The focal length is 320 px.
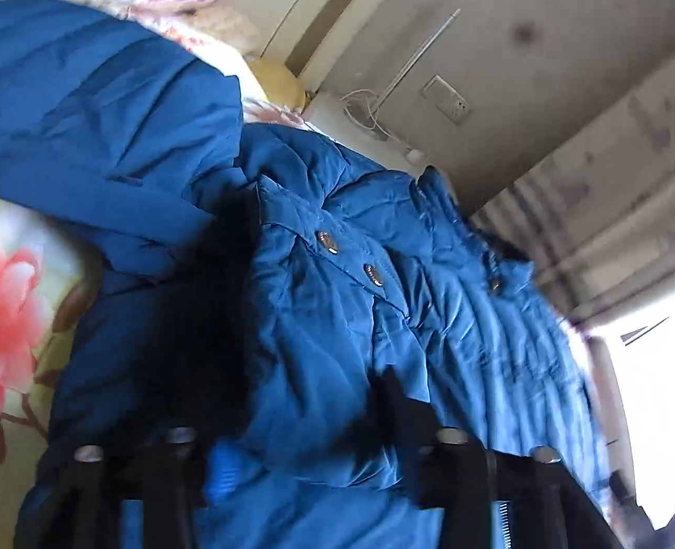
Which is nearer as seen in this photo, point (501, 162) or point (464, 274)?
point (464, 274)

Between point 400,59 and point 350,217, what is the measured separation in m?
0.858

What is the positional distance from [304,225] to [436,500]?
0.330 ft

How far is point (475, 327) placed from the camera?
0.642ft

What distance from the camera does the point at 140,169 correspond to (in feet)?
0.361

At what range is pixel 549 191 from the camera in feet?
2.350

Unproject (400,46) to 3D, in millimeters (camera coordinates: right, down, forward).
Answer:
(191, -669, 759)

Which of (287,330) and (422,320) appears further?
(422,320)

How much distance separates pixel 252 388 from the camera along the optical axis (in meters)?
0.086

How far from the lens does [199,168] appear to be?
134 millimetres

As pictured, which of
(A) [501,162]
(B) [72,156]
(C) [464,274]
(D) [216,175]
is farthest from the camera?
(A) [501,162]

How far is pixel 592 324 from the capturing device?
479mm

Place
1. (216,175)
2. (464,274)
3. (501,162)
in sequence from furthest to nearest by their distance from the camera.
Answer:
(501,162) → (464,274) → (216,175)

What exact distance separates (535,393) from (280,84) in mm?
824

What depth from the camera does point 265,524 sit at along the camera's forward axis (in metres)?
0.085

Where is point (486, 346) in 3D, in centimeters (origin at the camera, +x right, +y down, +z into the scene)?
(9.9, 4.6, 19.4)

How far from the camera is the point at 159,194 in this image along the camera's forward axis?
10.9cm

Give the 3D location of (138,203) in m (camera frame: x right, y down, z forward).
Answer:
(-0.075, -0.028, 0.103)

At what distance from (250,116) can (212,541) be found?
0.968ft

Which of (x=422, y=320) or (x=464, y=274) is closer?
(x=422, y=320)

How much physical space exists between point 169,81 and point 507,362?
276 millimetres

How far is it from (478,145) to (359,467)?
110.9 cm

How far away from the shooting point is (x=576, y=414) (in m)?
0.231
